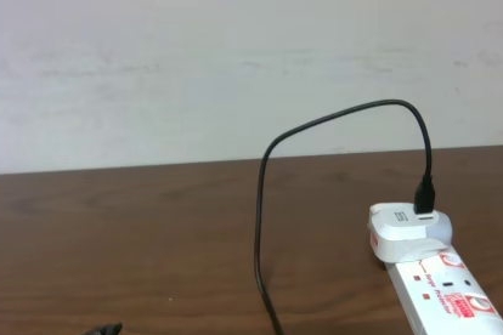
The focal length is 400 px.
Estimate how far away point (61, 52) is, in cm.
51.9
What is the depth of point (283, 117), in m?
0.59
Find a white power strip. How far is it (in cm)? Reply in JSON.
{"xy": [458, 327], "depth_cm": 27.9}
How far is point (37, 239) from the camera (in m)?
0.45
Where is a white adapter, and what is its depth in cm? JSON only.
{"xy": [410, 236], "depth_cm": 33.4}
